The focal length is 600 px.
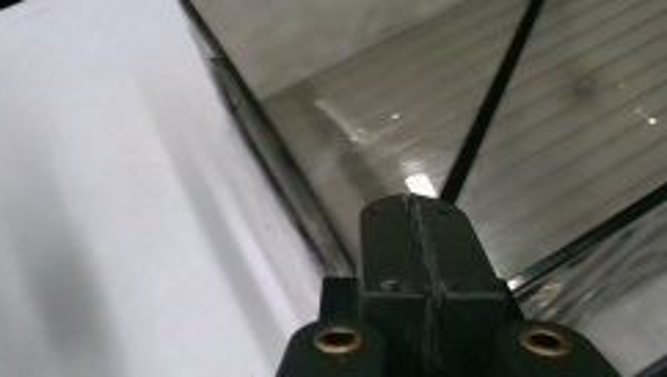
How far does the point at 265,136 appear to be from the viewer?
15.4cm

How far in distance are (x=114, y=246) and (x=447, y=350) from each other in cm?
18.5

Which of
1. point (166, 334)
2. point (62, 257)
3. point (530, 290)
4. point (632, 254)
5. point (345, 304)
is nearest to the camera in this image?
point (345, 304)

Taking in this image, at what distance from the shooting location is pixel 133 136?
0.266 m

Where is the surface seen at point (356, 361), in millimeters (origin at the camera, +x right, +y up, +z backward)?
(3, -19, -67)

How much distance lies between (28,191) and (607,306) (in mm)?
231

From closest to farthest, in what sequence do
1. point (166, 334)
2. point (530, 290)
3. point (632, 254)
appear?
point (530, 290)
point (632, 254)
point (166, 334)

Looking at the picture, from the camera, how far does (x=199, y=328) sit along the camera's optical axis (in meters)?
0.208

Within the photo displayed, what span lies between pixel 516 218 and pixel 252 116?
0.106 m

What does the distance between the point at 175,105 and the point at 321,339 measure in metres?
0.220

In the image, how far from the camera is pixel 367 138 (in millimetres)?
243

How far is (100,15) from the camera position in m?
0.319

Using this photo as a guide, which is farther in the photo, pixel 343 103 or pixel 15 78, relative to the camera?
pixel 15 78

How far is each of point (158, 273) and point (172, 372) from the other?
1.55 inches

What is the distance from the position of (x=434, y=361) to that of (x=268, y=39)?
18.9 cm

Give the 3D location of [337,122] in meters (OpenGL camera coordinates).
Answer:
(0.002, 0.027, -0.250)

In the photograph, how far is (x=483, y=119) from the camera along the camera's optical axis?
0.783ft

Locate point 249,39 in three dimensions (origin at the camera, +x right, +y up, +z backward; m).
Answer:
(-0.033, 0.059, -0.239)

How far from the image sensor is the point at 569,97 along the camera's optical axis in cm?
23.9

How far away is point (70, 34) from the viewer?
31.4 centimetres

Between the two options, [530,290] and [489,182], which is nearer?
[530,290]

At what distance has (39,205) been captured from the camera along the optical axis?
0.826 feet

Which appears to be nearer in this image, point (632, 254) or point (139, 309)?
point (632, 254)
